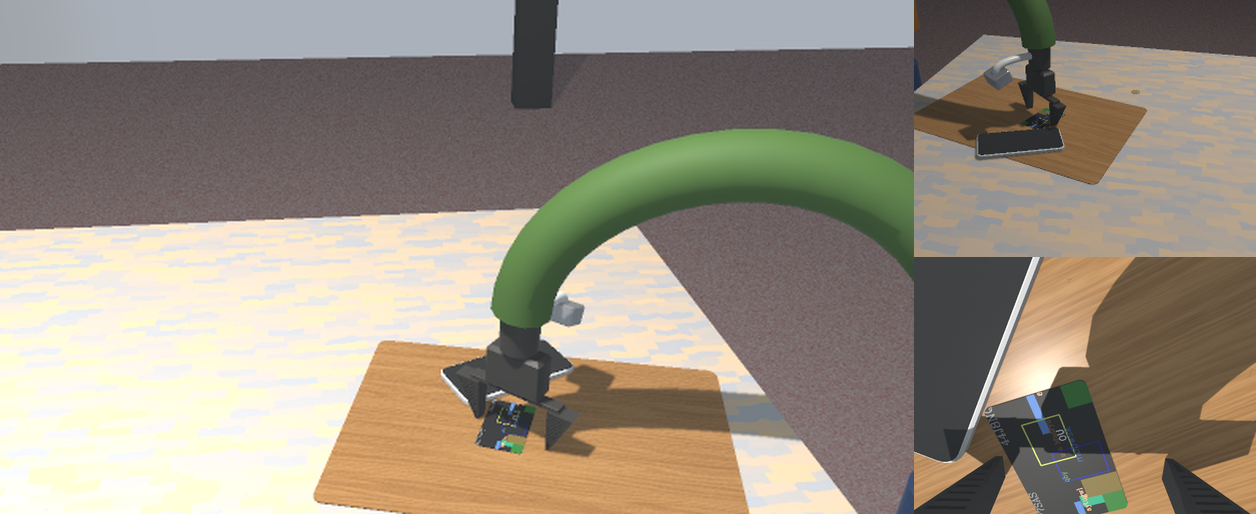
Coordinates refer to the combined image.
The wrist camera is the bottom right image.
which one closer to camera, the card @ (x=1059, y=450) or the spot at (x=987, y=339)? The spot at (x=987, y=339)
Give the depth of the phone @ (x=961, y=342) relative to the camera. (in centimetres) 9.4 centimetres
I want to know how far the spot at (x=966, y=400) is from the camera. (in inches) 4.1 inches
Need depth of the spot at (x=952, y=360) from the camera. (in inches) 3.8 inches
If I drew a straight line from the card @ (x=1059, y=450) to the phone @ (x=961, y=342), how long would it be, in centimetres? 7.0 centimetres
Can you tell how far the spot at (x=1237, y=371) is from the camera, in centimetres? 10.6 centimetres
